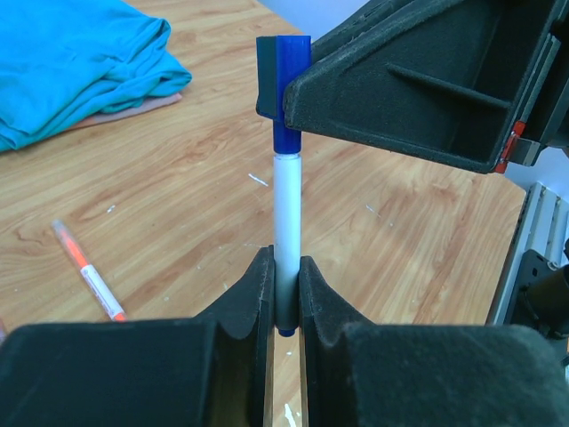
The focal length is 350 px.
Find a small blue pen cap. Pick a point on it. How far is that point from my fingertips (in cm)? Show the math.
Where the fingertips would meet: at (288, 259), depth: about 14.9 cm
Small blue pen cap: at (283, 55), depth: about 9.3 cm
Ahead = object depth - fingertip depth = 9.3 - 14.9 = -5.6 cm
Right of the fingertips: about -0.1 cm
Down from the fingertips: about -6.2 cm
Total distance = sqrt(ahead^2 + right^2 + down^2) = sqrt((-5.6)^2 + (-0.1)^2 + (-6.2)^2) = 8.4 cm
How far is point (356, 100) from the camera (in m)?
0.102
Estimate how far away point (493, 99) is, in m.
0.115
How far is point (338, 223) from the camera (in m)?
0.398
